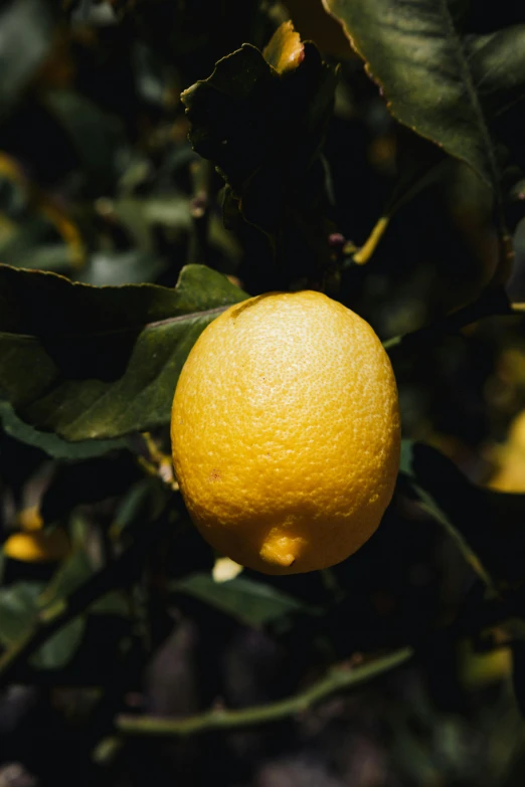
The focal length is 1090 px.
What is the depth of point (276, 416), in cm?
27.9
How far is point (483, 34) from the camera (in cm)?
31.4
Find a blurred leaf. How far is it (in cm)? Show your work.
Location: (270, 142)
Edge pixels: (249, 45), (296, 274)
Span in pixels = √((296 - 249)² + (274 - 45)²) = 234 px
Actual span ≈ 6.3 cm
Distance = focal length · actual span / span in pixels = 1090 · 6.3 / 234 = 29.3 cm
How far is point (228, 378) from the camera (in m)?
0.284
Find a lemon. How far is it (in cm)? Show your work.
Location: (286, 431)
Edge pixels: (284, 572), (290, 292)
Span in pixels = √((290 - 284)² + (572 - 292)²) = 280 px
Actual span ≈ 7.3 cm
Distance = focal length · actual span / span in pixels = 1090 · 7.3 / 280 = 28.4 cm
